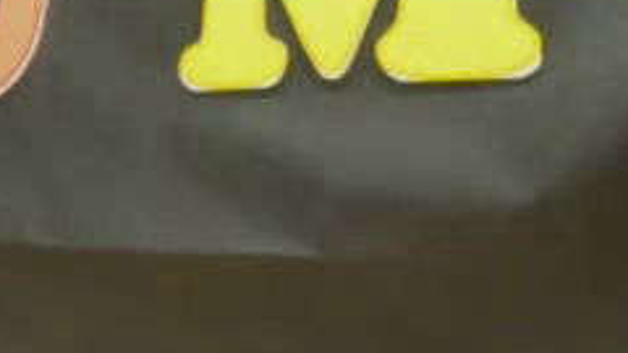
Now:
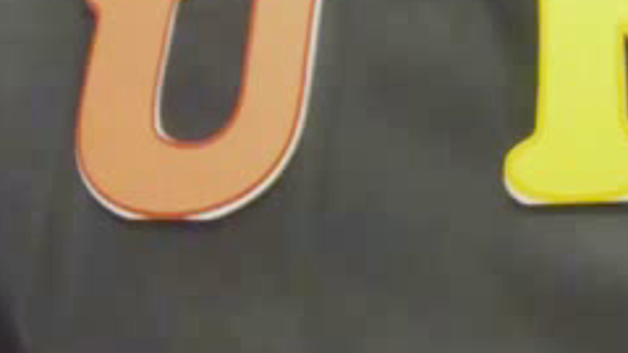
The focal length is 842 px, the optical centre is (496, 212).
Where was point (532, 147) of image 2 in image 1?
[198, 50]
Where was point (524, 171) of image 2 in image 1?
[192, 67]
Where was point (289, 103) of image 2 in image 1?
[30, 20]
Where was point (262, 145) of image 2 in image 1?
[9, 53]
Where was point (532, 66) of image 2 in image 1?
out of view
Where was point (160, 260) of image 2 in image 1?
out of view
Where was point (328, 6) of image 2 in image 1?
out of view
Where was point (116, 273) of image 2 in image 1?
out of view
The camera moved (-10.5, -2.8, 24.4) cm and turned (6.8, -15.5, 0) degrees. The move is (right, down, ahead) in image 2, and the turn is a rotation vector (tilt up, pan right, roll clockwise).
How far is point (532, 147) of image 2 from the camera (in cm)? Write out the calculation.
Same point in image 1: (198, 50)
Lens distortion: too large to triangulate
Depth: about 62.6 cm
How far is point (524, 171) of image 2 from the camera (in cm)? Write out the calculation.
Same point in image 1: (192, 67)
Lens distortion: too large to triangulate
Depth: about 62.6 cm
